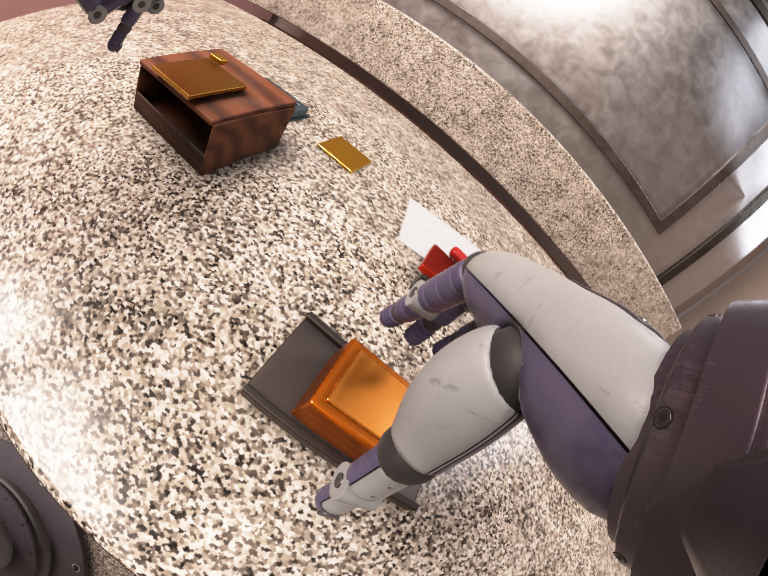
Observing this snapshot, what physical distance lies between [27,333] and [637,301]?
1449mm

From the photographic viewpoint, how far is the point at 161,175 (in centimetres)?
27.5

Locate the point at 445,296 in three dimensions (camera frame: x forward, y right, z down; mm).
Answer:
(153, 30, 4)

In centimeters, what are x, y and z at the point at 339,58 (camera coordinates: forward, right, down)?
(150.8, -25.8, -133.2)

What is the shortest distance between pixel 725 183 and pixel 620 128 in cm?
51.5

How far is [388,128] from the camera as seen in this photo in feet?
2.218

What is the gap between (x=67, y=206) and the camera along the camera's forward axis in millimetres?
191

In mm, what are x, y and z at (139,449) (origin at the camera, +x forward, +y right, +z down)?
(154, -168, 111)

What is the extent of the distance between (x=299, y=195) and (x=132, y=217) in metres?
0.206

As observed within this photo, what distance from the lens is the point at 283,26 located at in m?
1.470

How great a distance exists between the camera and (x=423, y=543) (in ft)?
0.742

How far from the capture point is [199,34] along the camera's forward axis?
0.486 m

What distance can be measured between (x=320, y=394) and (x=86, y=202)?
291 millimetres

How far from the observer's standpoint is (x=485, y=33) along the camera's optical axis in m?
0.784

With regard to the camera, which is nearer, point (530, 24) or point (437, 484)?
point (437, 484)

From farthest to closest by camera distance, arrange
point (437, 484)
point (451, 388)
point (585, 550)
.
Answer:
point (585, 550), point (437, 484), point (451, 388)

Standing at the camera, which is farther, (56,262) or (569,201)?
(569,201)

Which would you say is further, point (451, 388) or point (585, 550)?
point (585, 550)

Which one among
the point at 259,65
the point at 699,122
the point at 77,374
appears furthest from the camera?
the point at 699,122

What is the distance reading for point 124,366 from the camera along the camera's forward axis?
17.6cm

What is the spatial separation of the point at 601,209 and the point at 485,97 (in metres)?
0.505

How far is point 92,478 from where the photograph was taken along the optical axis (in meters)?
0.121

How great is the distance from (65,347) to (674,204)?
152.2cm
